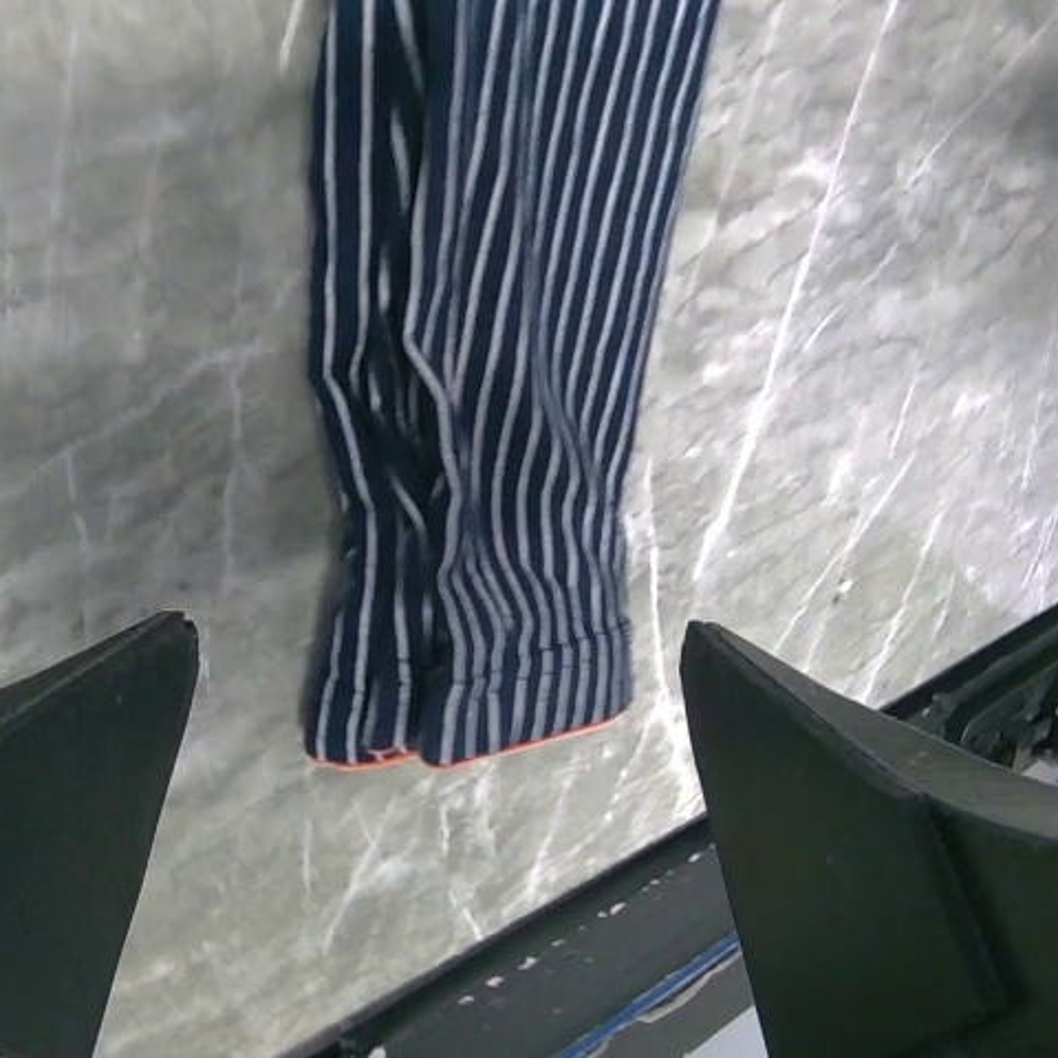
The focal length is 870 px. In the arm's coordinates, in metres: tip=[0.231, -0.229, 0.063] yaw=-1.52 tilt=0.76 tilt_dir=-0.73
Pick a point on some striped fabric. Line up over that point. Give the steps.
Striped fabric: pixel (501, 144)
Going straight down, the gripper lands at: (328, 553)
Gap right in the image ≈ 0.037 m
Gap up in the image ≈ 0.081 m
Image right, in the arm's axes = (cos(yaw), sin(yaw)) = (cos(-1.52), sin(-1.52)) = (0.051, -0.999)
Image up, in the arm's axes = (-sin(yaw), cos(yaw)) = (0.999, 0.051)
Move = gap right × image right + gap up × image up = 0.037 × (0.051, -0.999) + 0.081 × (0.999, 0.051) = (0.083, -0.033) m
Target = tip + move = (0.231, -0.229) + (0.083, -0.033) = (0.314, -0.262) m
Distance to move = √(0.083² + (-0.033)²) = 0.089 m
Already lined up (within 0.02 m)? 0.089 ≥ 0.02, so no
